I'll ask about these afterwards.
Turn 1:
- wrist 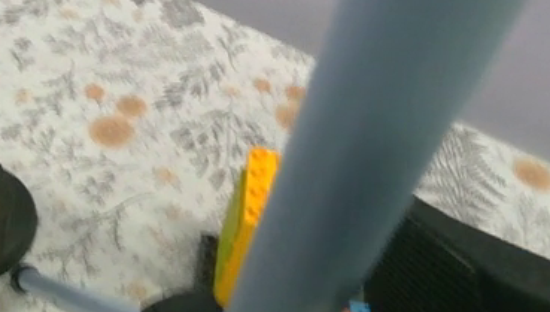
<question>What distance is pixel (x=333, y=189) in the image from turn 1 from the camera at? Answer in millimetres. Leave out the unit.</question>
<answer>95</answer>
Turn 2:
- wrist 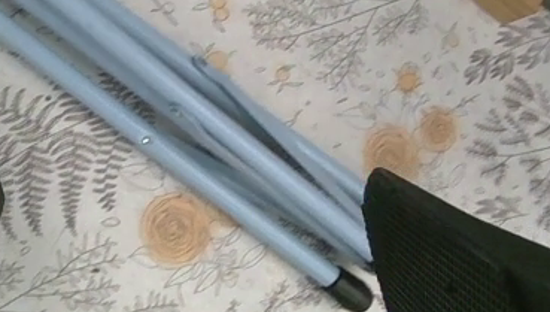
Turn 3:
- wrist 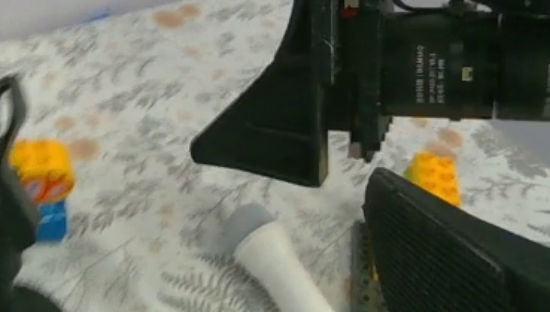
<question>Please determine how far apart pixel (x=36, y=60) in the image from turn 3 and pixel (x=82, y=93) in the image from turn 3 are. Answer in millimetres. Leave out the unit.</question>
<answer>69</answer>
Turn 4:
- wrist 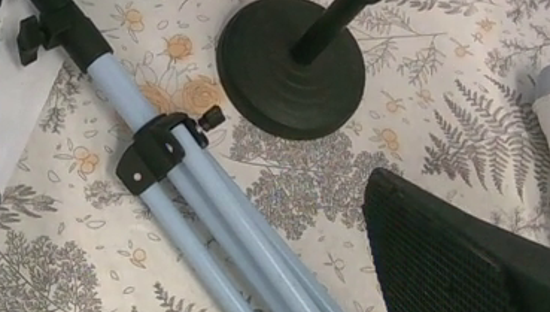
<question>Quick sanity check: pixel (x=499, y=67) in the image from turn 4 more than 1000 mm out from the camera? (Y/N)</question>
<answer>N</answer>
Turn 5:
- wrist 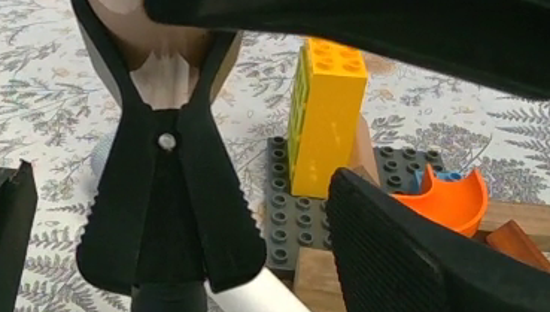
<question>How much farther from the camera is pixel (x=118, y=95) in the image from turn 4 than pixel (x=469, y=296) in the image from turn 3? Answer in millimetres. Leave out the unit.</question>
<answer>278</answer>
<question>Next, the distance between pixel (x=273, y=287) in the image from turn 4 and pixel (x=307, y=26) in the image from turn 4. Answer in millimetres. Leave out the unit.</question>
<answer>187</answer>
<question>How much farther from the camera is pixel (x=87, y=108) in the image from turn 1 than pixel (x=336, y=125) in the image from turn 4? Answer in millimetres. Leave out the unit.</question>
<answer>119</answer>
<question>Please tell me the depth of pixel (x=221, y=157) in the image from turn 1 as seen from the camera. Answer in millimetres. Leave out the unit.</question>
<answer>575</answer>
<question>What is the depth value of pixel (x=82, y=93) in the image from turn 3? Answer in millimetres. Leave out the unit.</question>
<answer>642</answer>
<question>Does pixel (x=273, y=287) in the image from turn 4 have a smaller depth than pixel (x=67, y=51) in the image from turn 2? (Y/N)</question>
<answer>N</answer>
